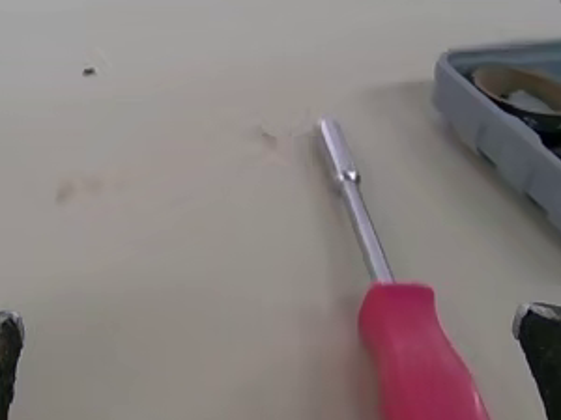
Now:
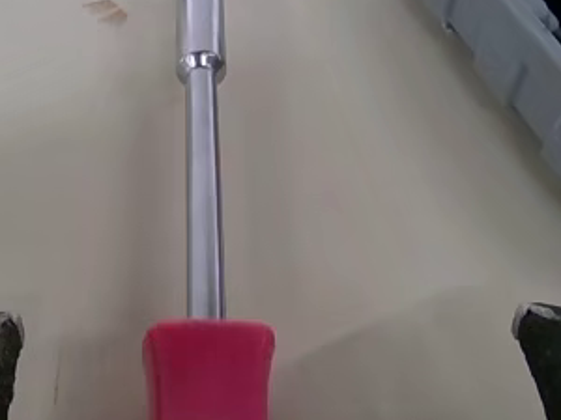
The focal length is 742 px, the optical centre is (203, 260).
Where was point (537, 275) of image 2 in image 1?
[556, 287]
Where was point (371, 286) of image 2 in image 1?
[462, 291]
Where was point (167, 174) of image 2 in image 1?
[326, 230]
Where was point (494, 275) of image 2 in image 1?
[531, 286]
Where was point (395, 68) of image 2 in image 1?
[446, 176]
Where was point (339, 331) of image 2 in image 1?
[450, 313]
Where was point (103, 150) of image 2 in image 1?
[282, 216]
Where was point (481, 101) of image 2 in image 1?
[502, 196]
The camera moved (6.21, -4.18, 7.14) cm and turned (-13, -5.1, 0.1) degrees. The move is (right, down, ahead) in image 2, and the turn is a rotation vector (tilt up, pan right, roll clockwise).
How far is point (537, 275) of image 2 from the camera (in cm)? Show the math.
Same point in image 1: (556, 287)
Lens distortion: small
Without the rotation = (556, 287) rotated by (13, 5.1, -0.1) degrees = (648, 113)
Shift in y = 113 - 275 = -162 px
Pixels from centre = 113 - 260 = -147 px
Depth = (focal length * move down - pixels from centre * move ahead) / shift = (742 * (-4.18) - (-147) * 7.14) / (-162) = (-3101.56 - (-1049.58)) / (-162) = -2051.98 / (-162) = 12.7 cm
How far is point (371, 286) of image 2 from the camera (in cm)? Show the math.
Same point in image 1: (462, 291)
Lens distortion: small
Without the rotation = (462, 291) rotated by (13, 5.1, -0.1) degrees = (544, 118)
Shift in x = 544 - 371 = 173 px
Pixels from centre = 544 - 203 = 341 px
Depth = (focal length * move right - pixels from centre * move ahead) / shift = (742 * 6.21 - 341 * 7.14) / 173 = (4607.82 - 2434.74) / 173 = 2173.08 / 173 = 12.6 cm
